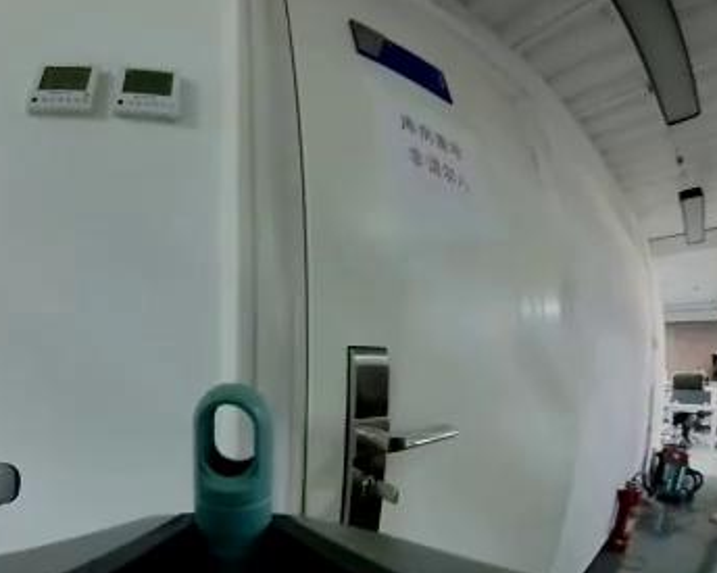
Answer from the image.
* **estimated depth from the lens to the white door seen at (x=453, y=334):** 605 millimeters
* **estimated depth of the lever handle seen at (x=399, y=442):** 404 millimeters
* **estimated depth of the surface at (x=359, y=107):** 579 millimeters
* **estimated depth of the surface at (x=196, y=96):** 391 millimeters
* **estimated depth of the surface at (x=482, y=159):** 815 millimeters
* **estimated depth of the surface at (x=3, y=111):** 223 millimeters
